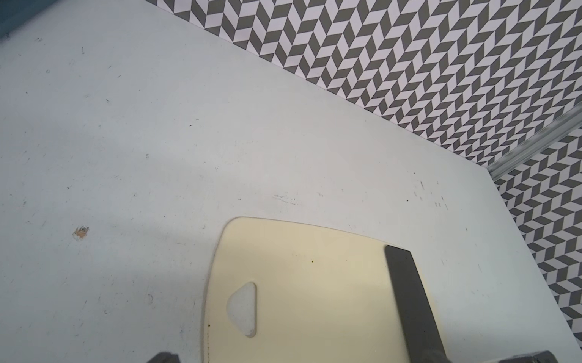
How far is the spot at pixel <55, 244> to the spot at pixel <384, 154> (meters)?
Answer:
Roughly 0.536 m.
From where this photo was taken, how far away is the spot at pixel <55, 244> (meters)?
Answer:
Roughly 0.184 m.
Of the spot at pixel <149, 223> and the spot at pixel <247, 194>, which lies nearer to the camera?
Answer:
The spot at pixel <149, 223>.
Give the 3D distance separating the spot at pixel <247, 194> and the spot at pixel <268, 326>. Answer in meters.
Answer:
Roughly 0.140 m.
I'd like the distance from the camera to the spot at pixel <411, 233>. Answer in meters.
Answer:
Roughly 0.433 m.
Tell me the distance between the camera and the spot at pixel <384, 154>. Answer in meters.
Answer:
Roughly 0.551 m.
